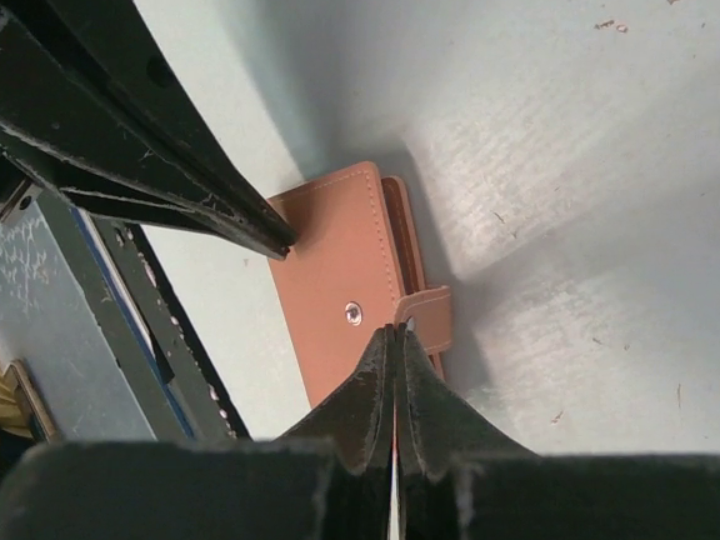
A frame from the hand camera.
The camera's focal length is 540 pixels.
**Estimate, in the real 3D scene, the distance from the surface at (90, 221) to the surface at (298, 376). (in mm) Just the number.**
221

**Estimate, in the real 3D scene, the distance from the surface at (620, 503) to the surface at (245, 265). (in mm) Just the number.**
261

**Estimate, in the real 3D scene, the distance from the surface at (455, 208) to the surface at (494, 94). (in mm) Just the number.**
39

